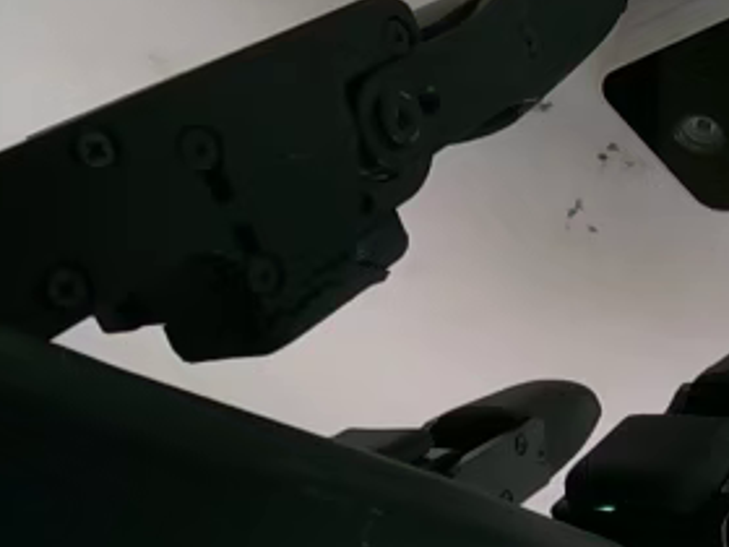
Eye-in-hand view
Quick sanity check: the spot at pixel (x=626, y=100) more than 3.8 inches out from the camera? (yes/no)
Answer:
Yes.
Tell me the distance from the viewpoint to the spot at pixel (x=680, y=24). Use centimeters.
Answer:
16.3 centimeters.
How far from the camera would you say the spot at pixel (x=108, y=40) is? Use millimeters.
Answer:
261 millimeters.
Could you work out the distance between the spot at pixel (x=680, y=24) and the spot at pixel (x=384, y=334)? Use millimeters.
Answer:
178 millimeters.
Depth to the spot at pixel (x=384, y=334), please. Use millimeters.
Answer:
324 millimeters.
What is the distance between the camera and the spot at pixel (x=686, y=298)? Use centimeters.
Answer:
24.9 centimeters.
